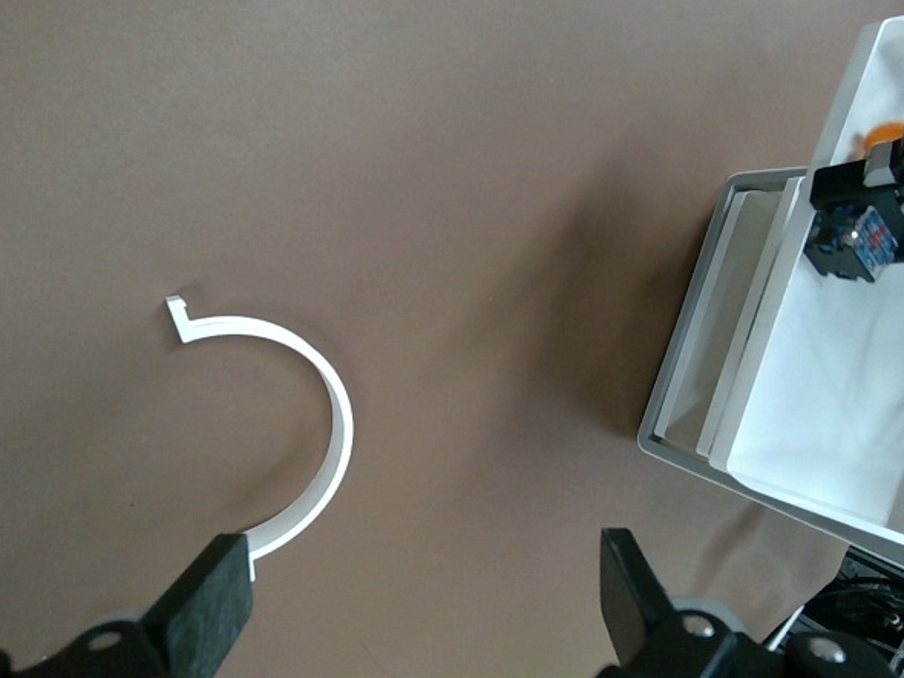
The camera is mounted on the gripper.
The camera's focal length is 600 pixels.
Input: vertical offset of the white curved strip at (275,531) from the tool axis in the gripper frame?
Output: The gripper should go 10.2 cm down.
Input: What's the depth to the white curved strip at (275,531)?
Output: That's 40.2 cm.
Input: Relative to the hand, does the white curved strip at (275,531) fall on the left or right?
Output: I'd say left.
